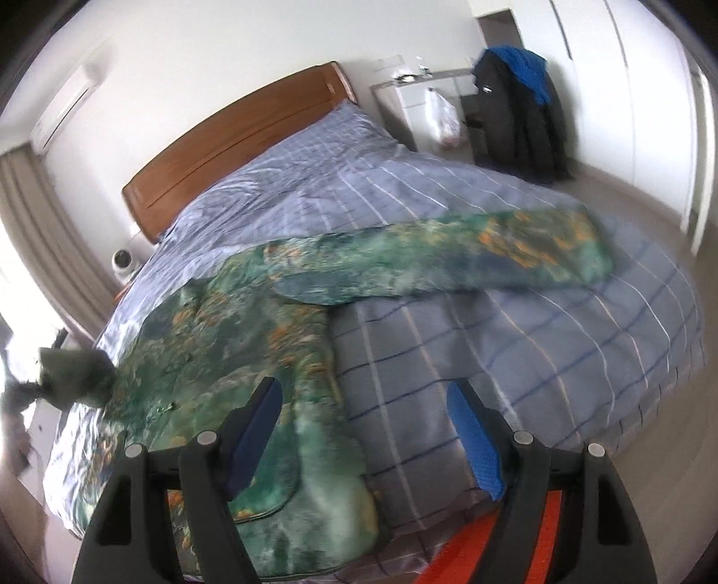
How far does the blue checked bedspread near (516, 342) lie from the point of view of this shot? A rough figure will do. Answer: 21 centimeters
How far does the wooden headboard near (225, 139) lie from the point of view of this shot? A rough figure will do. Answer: 142 centimeters
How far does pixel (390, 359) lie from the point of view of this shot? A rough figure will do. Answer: 26 centimeters
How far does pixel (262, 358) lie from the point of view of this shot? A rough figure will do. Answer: 30 centimeters
